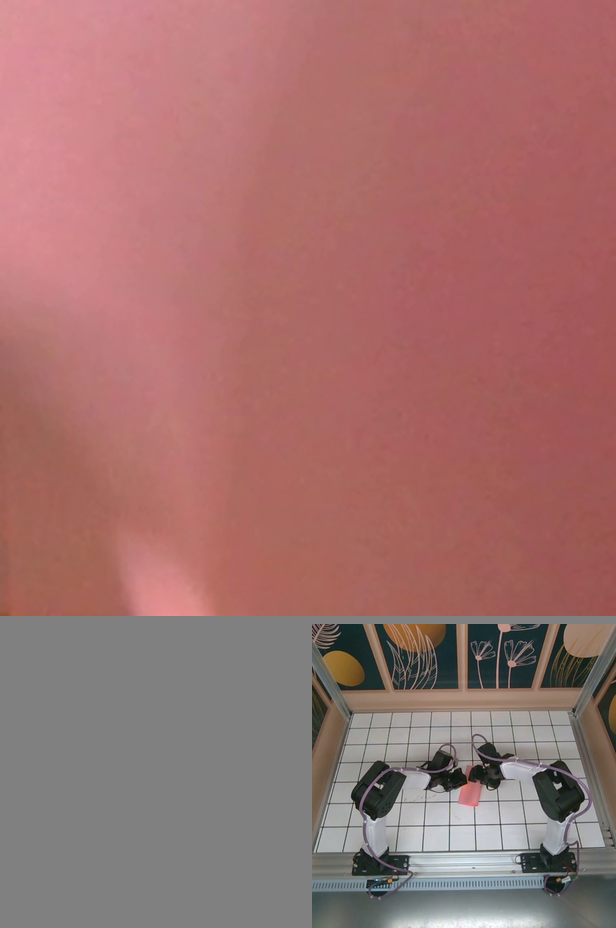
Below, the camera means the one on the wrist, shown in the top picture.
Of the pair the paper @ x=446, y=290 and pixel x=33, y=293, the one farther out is pixel x=33, y=293.
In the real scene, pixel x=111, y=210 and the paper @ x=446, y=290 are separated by 35 mm, point to point.
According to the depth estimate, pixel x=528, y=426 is 93 mm from the camera.
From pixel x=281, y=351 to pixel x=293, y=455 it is 10 mm.
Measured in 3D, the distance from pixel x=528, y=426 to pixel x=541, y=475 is 4 mm.
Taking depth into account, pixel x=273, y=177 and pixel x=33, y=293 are 31 mm apart.
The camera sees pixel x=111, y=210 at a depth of 112 mm.
